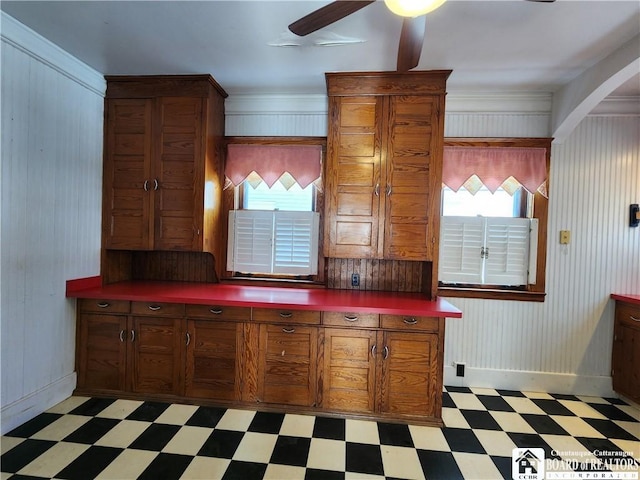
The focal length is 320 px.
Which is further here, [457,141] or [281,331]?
[457,141]

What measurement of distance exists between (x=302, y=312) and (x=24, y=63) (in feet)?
7.96

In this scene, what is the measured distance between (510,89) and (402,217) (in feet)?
4.84

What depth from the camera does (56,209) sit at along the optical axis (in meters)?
2.29

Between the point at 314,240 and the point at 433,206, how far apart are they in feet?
3.51

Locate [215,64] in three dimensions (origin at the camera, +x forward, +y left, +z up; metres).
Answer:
(2.41, 0.79, 1.33)

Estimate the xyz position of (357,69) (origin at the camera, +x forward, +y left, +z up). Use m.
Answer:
(2.41, -0.28, 1.29)

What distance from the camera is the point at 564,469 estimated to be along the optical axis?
182cm

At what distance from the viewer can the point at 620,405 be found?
2.54 meters

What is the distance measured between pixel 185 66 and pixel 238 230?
138 cm

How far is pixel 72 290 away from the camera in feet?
7.89

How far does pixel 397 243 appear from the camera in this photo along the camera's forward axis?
248 cm

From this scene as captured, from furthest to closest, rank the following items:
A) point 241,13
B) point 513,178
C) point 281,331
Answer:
point 513,178 > point 281,331 > point 241,13

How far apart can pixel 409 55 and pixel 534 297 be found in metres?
2.25

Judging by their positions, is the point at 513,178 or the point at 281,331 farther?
the point at 513,178

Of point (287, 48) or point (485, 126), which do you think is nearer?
point (287, 48)

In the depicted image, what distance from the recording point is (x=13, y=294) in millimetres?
2010

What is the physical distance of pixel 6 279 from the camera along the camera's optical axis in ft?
6.43

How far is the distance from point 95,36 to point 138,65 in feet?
1.20

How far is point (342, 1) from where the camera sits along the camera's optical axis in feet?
4.53

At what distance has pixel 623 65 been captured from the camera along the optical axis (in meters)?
2.02

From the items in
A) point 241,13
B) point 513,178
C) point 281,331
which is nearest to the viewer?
point 241,13

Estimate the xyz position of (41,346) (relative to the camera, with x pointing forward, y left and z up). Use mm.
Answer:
(2201, 1925, -736)
